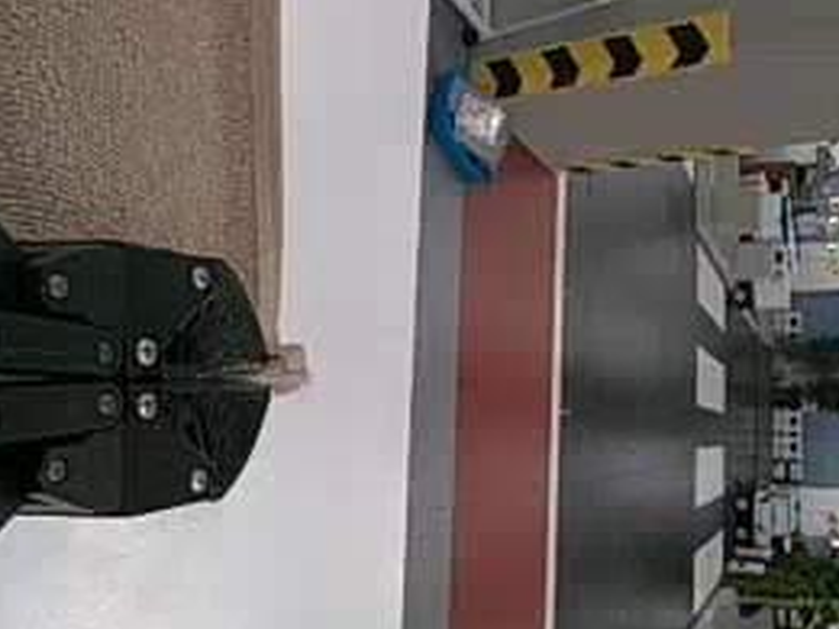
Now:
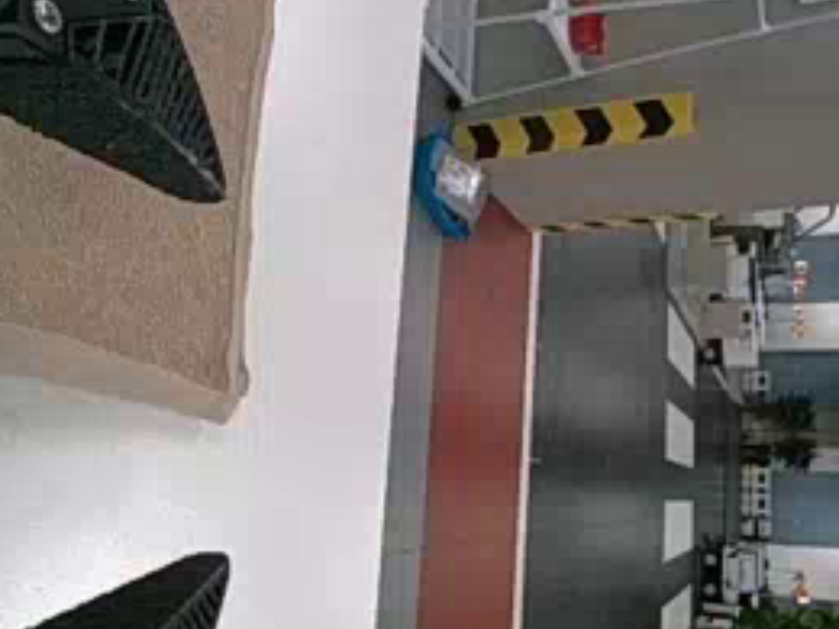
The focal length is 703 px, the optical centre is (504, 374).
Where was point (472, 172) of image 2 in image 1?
[493, 111]
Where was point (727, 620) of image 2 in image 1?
[760, 564]
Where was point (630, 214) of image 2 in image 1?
[660, 152]
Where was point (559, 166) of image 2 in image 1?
[585, 101]
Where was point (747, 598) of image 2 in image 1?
[779, 541]
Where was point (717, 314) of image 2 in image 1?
[748, 255]
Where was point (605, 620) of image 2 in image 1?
[637, 568]
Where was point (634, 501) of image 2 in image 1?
[665, 449]
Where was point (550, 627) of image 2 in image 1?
[583, 577]
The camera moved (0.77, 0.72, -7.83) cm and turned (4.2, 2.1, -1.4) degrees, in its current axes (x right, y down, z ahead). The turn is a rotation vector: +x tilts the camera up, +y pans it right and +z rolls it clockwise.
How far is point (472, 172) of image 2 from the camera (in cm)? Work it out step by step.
Match in image 1: (493, 111)
Lens distortion: small
Corrected for the turn = (493, 111) rotated by (-4.2, -2.1, 1.4) degrees = (473, 168)
Shift in y = 168 - 172 = -4 px, too small to triangulate
Depth by eye: about 221.6 cm
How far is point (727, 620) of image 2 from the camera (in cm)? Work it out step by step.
Match in image 1: (760, 564)
Lens distortion: small
Corrected for the turn = (760, 564) rotated by (-4.2, -2.1, 1.4) degrees = (731, 624)
Shift in x = 731 - 727 = 4 px, too small to triangulate
Depth by eye: about 870.3 cm
